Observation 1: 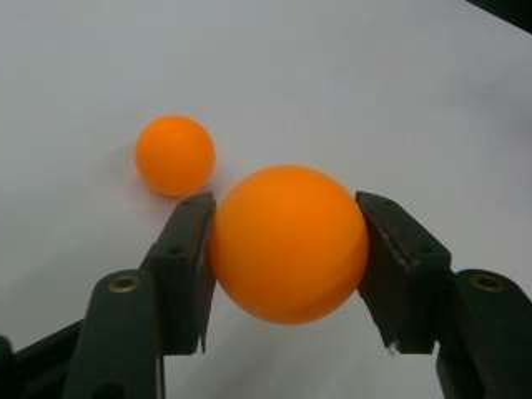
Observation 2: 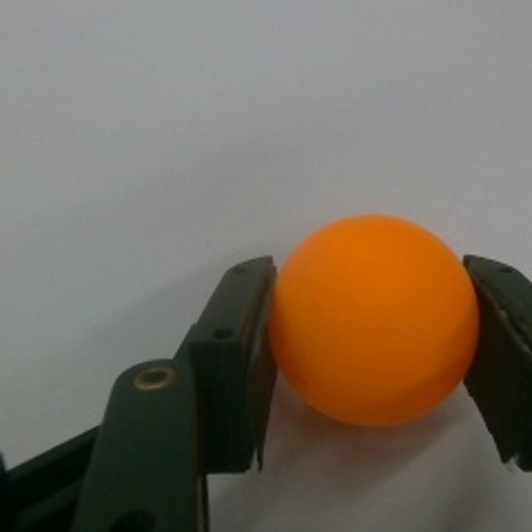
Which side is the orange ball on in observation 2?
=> right
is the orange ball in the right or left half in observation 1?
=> left
